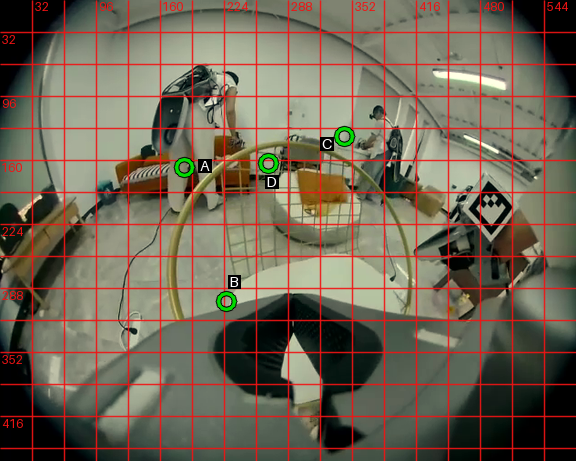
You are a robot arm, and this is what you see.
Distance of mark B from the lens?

67 cm

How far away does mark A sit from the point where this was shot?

104 cm

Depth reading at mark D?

212 cm

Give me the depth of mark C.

216 cm

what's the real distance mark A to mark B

121 cm

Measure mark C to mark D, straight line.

152 cm

